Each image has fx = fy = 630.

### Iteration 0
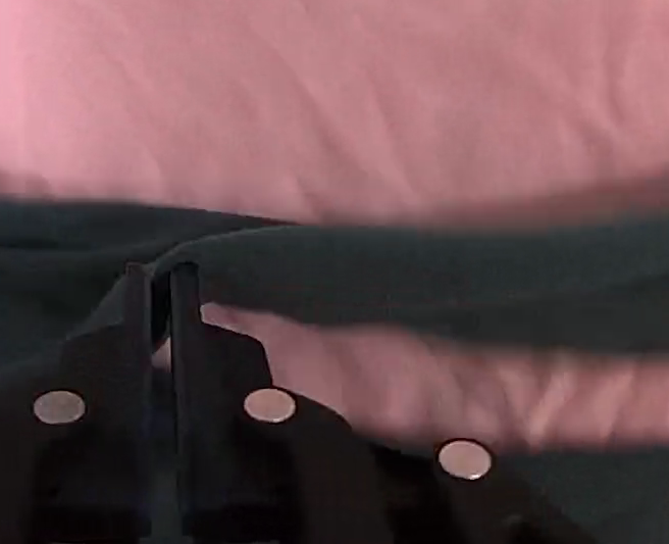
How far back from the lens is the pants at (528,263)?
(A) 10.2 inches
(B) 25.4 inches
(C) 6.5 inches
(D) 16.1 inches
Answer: C

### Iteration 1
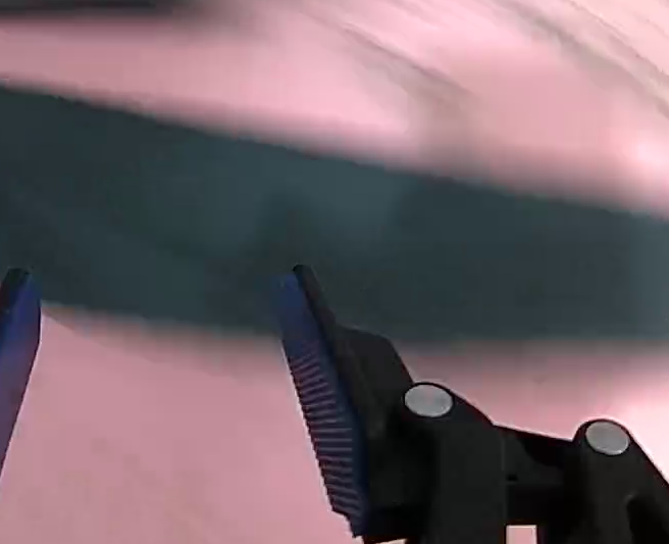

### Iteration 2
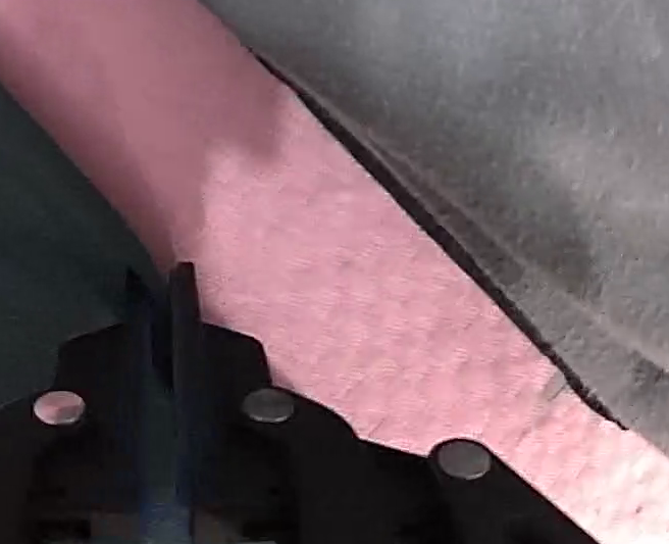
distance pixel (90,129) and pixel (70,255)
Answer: 0.9 inches
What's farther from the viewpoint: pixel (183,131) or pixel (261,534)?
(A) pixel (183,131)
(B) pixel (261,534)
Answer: A
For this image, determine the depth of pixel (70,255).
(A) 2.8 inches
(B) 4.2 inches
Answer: B

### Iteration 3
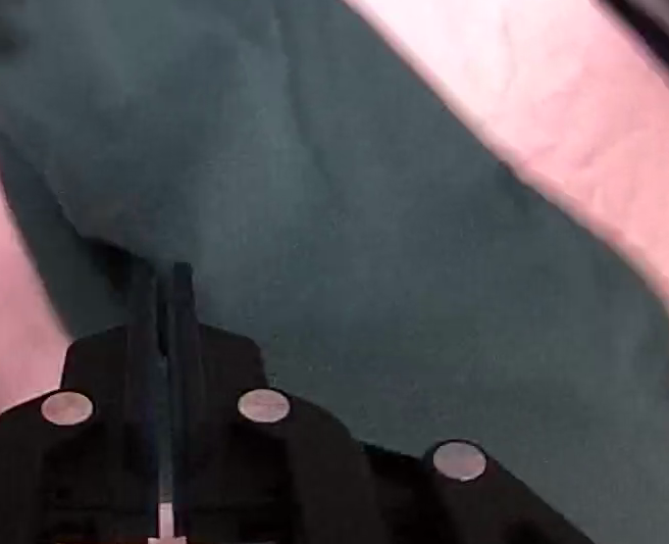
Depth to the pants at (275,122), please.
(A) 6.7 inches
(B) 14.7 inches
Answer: A

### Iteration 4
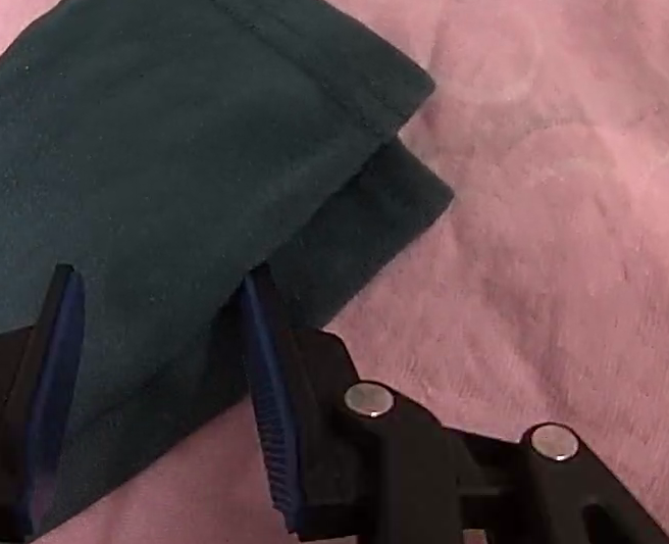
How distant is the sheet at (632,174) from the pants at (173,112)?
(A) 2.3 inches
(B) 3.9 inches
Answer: B
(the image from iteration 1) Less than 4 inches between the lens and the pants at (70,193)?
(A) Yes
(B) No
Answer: B
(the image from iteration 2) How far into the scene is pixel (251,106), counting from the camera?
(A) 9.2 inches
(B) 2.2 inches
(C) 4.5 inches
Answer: C
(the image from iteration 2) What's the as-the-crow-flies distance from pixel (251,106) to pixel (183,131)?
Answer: 0.5 inches
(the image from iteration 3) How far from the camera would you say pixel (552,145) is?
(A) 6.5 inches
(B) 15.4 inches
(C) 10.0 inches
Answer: C
